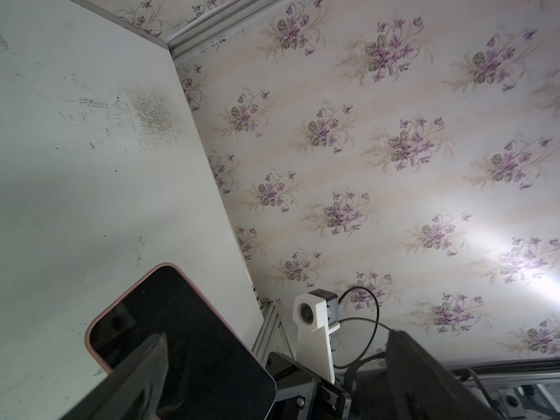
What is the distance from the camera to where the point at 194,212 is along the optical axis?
21.11 inches

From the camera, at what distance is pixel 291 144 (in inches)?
26.59

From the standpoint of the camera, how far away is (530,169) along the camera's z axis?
57.6 centimetres

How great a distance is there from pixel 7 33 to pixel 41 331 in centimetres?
32.1

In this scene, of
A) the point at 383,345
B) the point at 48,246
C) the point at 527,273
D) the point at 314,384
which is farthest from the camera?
the point at 383,345

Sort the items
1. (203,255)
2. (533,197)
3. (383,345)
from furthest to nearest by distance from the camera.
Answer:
(383,345), (533,197), (203,255)

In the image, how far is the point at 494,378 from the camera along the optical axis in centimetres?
67.5

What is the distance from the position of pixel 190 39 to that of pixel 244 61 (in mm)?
145

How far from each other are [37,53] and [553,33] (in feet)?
2.978

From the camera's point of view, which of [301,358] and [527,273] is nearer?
[301,358]

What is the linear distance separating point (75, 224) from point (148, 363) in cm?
31.2

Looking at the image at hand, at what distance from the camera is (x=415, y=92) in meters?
0.584

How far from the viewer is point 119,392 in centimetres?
6.8

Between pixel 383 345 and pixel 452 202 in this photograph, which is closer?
pixel 452 202

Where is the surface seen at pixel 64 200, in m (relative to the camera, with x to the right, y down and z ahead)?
(-0.264, -0.011, 0.304)

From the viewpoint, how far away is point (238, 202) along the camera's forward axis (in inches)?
29.52

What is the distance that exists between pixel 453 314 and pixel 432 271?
0.432 feet

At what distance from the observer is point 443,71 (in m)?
0.562

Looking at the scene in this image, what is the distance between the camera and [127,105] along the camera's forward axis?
432mm

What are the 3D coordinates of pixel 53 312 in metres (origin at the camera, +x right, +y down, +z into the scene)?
(-0.242, 0.103, 0.268)

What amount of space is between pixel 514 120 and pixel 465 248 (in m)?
0.298

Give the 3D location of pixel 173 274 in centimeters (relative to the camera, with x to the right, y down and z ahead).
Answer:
(-8.6, 4.8, 20.2)

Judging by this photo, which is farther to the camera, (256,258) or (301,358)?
(256,258)
